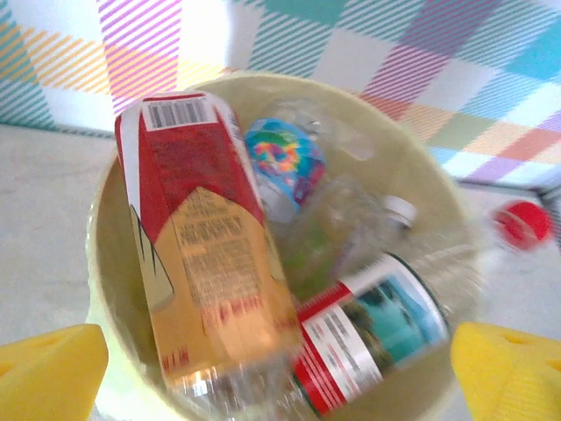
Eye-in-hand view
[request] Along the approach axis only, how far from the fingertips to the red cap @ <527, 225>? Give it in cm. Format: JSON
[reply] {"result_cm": 12.9}
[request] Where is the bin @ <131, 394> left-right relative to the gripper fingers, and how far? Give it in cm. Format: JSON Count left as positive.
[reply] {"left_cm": 6.9}
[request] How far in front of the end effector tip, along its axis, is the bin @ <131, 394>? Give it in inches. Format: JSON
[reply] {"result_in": 1.6}
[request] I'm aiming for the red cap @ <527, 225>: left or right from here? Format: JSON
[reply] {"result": "right"}
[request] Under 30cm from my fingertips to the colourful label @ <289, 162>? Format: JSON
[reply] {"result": true}
